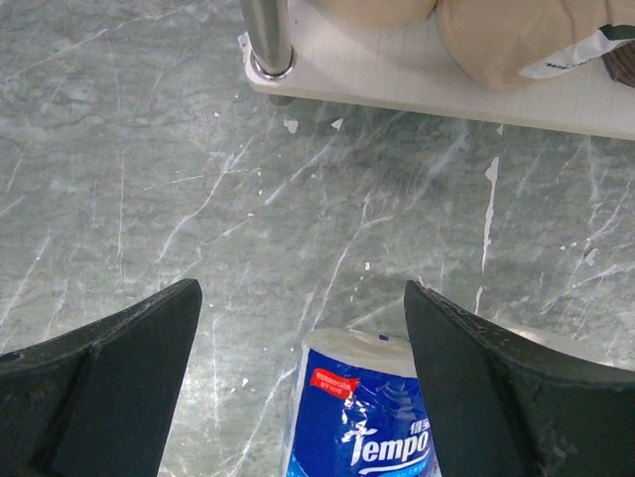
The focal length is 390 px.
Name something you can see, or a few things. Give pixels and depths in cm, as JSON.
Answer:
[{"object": "blue roll", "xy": [363, 418], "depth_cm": 23.3}]

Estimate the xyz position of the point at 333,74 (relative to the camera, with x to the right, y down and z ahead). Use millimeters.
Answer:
(12, -114, 264)

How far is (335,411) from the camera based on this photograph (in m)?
0.24

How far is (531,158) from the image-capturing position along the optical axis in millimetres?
334

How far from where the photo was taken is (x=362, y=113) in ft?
1.08

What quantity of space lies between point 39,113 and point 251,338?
10.24 inches

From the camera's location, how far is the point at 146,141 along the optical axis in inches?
12.81

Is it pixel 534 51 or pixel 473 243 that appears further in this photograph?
pixel 473 243

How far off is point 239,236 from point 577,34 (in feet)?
0.85

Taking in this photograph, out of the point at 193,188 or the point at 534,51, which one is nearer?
the point at 534,51

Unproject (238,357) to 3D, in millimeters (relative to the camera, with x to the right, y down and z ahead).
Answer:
(-67, 99, 333)

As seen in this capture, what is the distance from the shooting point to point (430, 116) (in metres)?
0.33

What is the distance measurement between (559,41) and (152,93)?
0.29 m

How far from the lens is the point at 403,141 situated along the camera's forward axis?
0.33m

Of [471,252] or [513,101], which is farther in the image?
[471,252]

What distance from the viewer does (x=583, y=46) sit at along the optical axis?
190 millimetres

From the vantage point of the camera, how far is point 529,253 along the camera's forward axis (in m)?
0.34

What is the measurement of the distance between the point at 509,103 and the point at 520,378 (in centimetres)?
25.6
